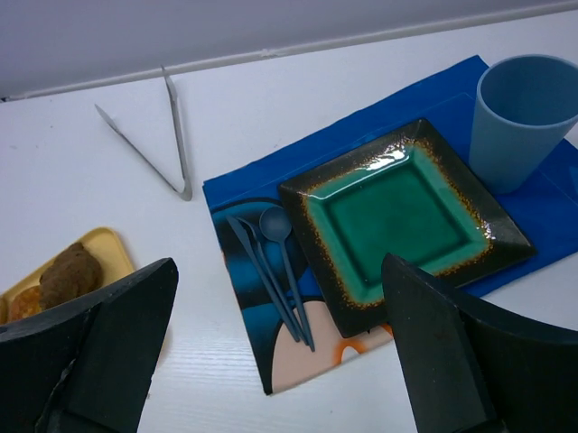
Input: What distance is the blue placemat seen at x=244, y=189 from the camera at?
Output: 47.6 cm
Input: Determine whether the point at x=256, y=79 is positioned at a distance of less than 30 cm from the camera.
Output: no
Input: Checking: how far is the point at x=218, y=29 from my camera right now?
Output: 60.6 cm
Input: What is the Euclidean distance between the green square plate seen at x=397, y=216 and the blue placemat seen at x=244, y=189?
Output: 20.1 cm
Input: Work out how far the green square plate seen at x=397, y=216 is from the camera's viewpoint.
Output: 39.7 cm
Input: Based on this photo, what's the distance between the point at x=218, y=29 and the point at x=256, y=79?
Output: 11.7 cm
Input: how far apart the point at x=345, y=354 and the point at x=366, y=313
Output: 4.6 cm
Input: How far is the point at x=366, y=313 from me, looking through this camera?
Output: 35.1 cm
